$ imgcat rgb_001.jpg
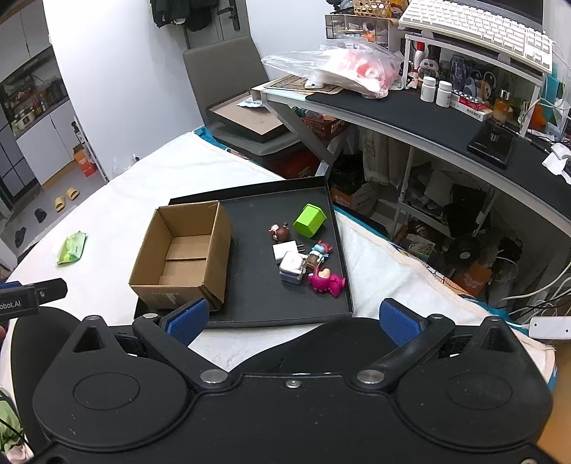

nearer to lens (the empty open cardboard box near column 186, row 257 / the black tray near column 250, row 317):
the black tray
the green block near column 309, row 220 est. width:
0.05 m
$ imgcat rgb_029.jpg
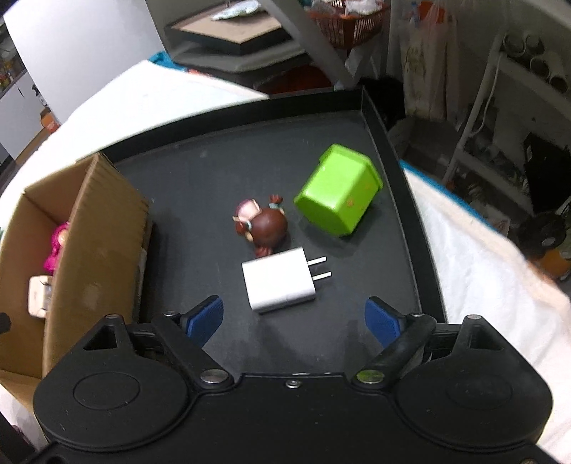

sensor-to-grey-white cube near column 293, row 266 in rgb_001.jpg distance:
0.44 m
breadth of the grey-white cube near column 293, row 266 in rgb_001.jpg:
0.05 m
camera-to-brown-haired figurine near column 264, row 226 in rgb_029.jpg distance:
0.19 m
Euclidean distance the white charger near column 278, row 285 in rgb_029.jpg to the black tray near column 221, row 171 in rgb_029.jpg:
0.14 m
